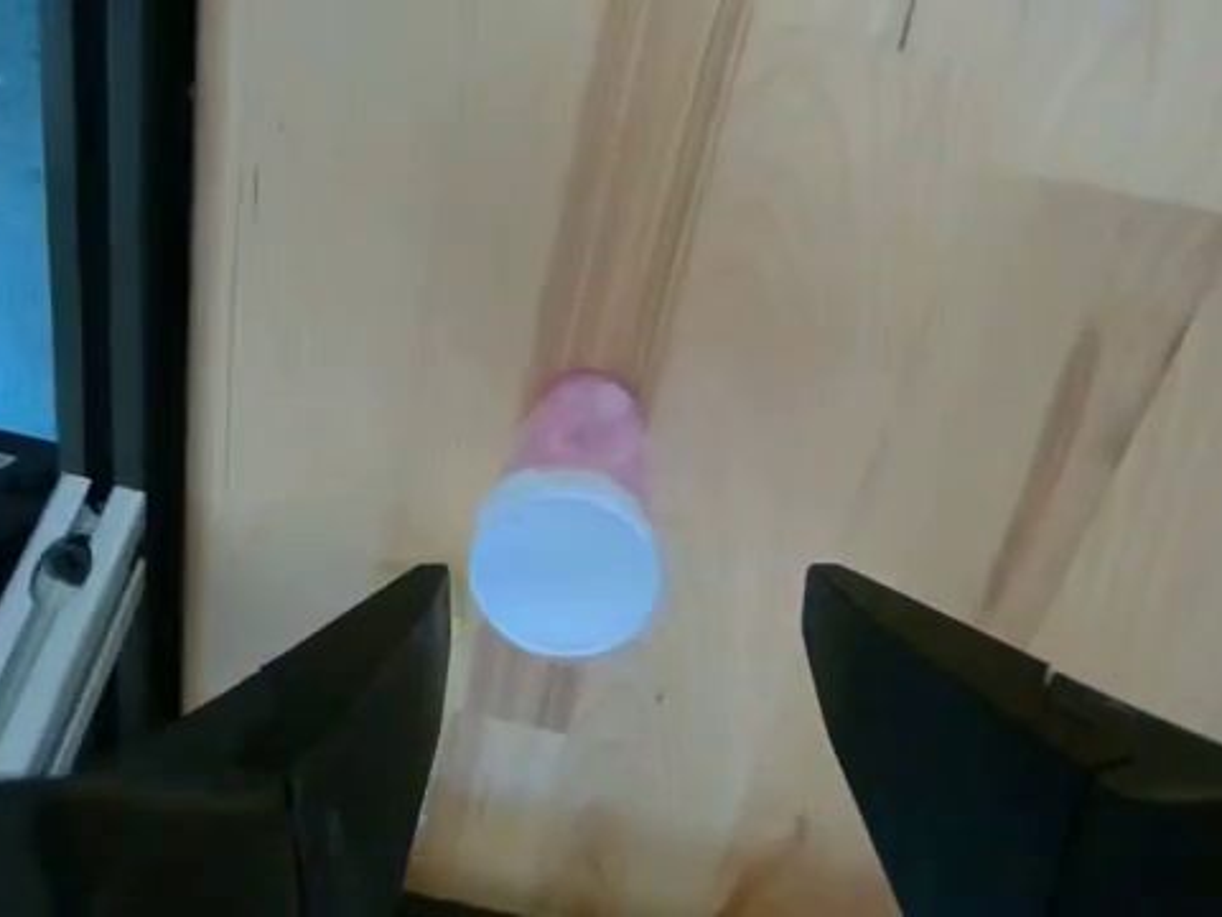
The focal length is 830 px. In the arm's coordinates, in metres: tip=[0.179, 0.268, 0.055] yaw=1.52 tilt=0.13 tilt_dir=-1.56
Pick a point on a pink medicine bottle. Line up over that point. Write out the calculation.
Pink medicine bottle: pixel (568, 551)
Going straight down, the gripper lands at: (650, 594)
Error right in the image ≈ -0.010 m
Error up in the image ≈ 0.007 m
Image right, in the arm's axes = (cos(yaw), sin(yaw)) = (cos(1.52), sin(1.52)) = (0.051, 0.999)
Image up, in the arm's axes = (-sin(yaw), cos(yaw)) = (-0.999, 0.051)
Move = error right × image right + error up × image up = -0.010 × (0.051, 0.999) + 0.007 × (-0.999, 0.051) = (-0.008, -0.010) m
New position = tip + move = (0.179, 0.268) + (-0.008, -0.010) = (0.171, 0.258) m
Length of the move = √((-0.008)² + (-0.010)²) = 0.013 m
Lined up already (within 0.02 m)? 0.013 < 0.02, so yes
